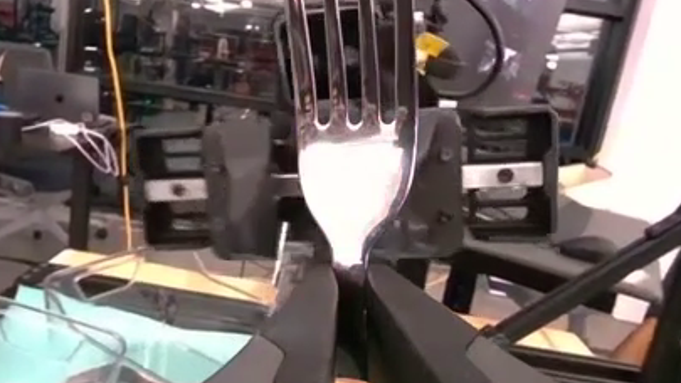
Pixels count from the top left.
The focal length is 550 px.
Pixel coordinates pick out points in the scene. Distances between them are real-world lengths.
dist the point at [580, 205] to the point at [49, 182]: 220.0cm
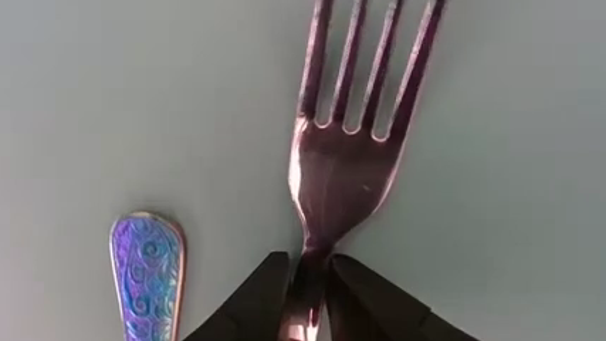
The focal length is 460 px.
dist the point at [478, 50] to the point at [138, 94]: 8.2cm
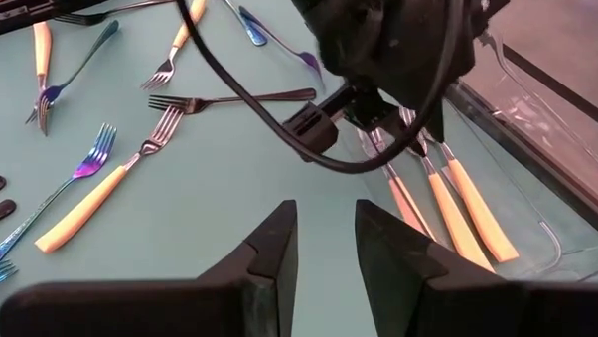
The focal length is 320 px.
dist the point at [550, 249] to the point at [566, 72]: 179.4cm
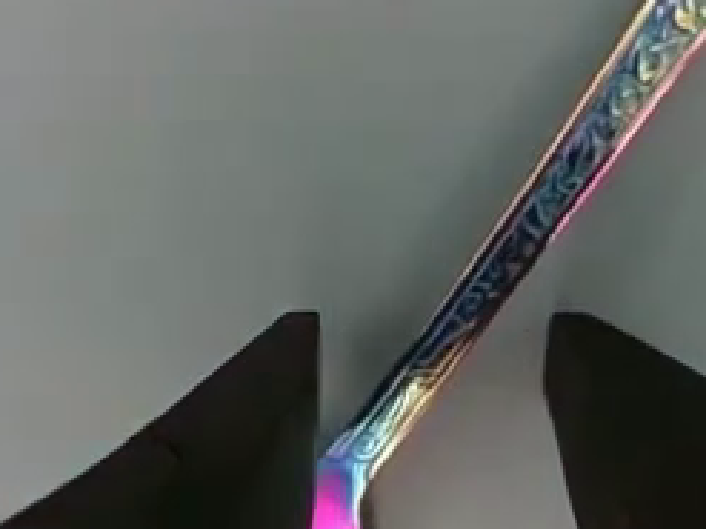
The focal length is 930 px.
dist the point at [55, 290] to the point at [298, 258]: 3.4cm
